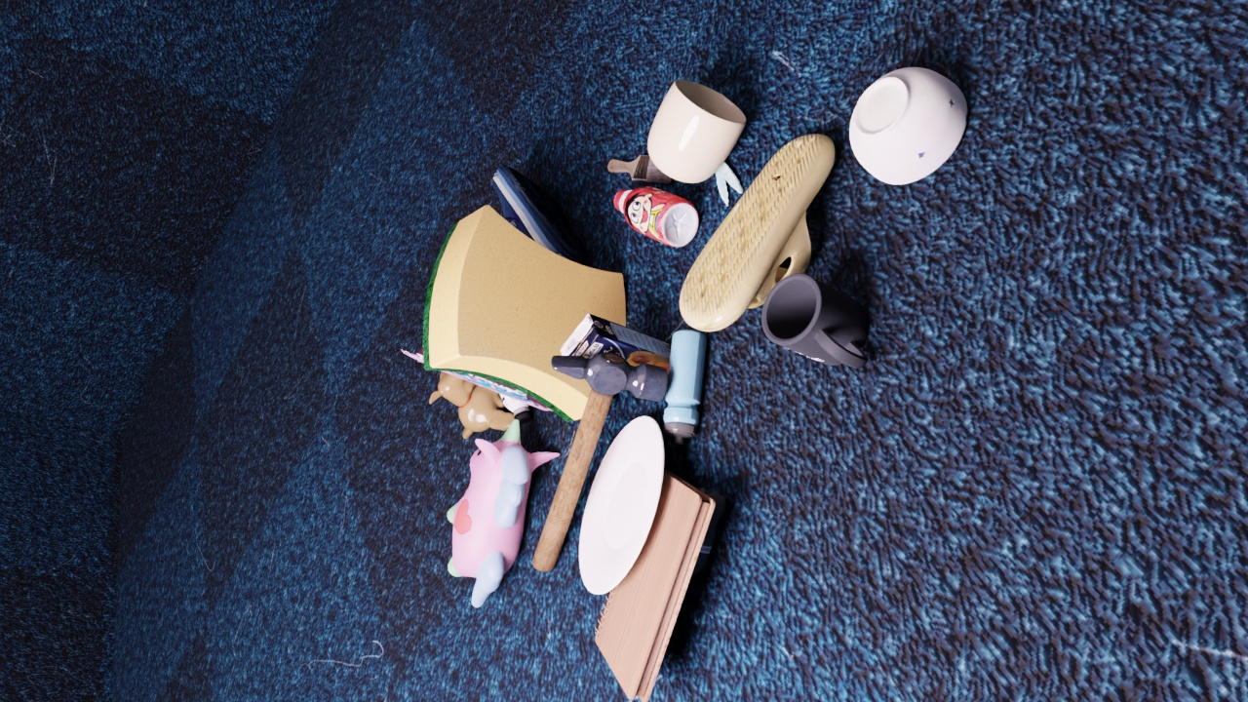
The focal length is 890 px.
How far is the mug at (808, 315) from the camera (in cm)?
86.0
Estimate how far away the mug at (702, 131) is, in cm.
107.3
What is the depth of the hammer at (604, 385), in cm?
106.1
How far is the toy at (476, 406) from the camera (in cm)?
131.8
